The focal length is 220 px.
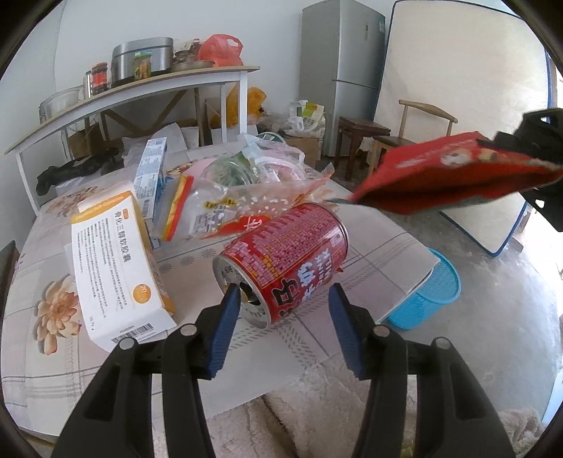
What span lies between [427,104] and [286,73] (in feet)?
4.463

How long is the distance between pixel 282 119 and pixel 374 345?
65.45 inches

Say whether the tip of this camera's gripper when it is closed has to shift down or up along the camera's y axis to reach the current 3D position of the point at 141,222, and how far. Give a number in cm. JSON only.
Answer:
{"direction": "up", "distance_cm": 4.6}

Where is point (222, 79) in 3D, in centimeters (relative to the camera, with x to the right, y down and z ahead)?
(-21.3, -56.6, 61.1)

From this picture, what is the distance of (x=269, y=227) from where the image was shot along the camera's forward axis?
0.453ft

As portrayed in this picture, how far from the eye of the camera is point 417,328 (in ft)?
1.999

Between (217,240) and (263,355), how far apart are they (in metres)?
0.130

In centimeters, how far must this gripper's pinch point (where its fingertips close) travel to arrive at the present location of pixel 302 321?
3.9

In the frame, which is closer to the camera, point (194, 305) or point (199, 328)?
point (199, 328)

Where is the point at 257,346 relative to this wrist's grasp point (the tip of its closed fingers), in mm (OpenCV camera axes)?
(-17, 40, 4)

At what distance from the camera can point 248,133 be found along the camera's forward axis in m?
1.504

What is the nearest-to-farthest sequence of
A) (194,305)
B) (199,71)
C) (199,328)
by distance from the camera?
(199,328), (194,305), (199,71)

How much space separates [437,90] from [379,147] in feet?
2.424

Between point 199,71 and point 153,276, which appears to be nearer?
point 153,276

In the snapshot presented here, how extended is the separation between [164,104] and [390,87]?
70.73 inches

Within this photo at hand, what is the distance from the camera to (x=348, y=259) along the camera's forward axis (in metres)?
0.206

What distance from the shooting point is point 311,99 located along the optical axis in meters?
1.713

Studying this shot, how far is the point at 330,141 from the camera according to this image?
1.684 m

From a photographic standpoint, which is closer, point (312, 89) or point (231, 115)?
point (231, 115)

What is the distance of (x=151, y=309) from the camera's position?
0.119 metres

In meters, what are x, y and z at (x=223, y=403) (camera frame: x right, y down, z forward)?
(-0.035, 0.102, 0.100)

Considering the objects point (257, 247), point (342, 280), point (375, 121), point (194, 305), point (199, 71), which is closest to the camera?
point (257, 247)

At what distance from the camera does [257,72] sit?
1.560m

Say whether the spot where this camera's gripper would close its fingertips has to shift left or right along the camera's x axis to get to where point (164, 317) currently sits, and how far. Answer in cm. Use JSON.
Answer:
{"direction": "left", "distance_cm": 8.2}

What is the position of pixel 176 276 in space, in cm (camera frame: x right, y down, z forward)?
(-9.6, 3.7, 17.9)

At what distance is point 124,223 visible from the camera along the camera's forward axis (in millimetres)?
142

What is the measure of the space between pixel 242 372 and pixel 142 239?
0.395 ft
